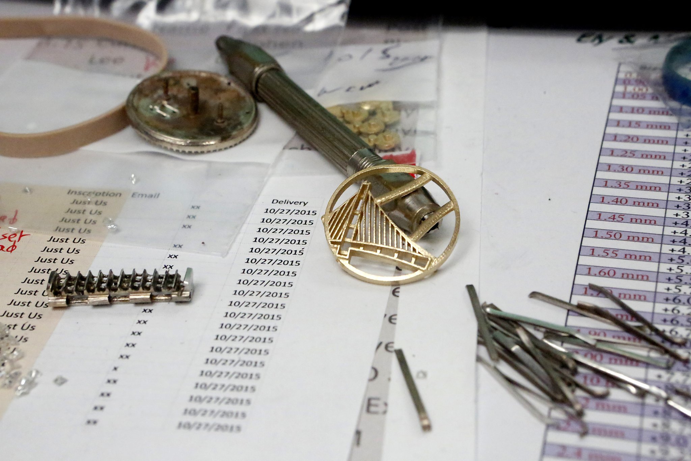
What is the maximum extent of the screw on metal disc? 0.033 m
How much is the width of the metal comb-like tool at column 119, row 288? 0.007 m
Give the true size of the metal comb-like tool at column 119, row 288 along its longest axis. 0.031 m
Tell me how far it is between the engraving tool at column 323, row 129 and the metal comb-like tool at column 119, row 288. 0.061 m
